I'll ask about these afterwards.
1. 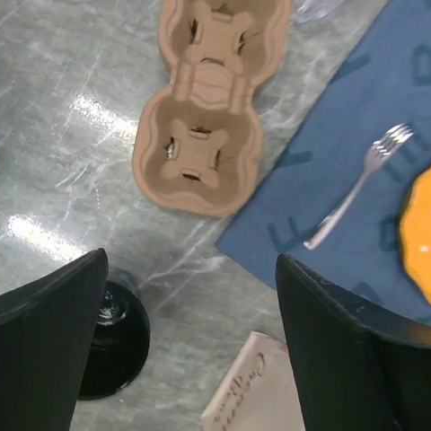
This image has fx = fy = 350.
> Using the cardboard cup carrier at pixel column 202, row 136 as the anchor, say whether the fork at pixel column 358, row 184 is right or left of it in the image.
Right
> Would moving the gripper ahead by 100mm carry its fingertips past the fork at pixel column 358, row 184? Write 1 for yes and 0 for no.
0
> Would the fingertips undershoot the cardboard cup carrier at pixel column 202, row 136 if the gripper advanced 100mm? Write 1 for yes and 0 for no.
1
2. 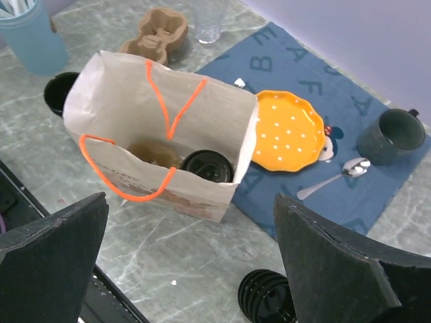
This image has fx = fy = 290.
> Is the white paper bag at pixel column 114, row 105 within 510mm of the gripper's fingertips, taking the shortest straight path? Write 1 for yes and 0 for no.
1
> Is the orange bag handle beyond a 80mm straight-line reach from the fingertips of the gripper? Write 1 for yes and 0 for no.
1
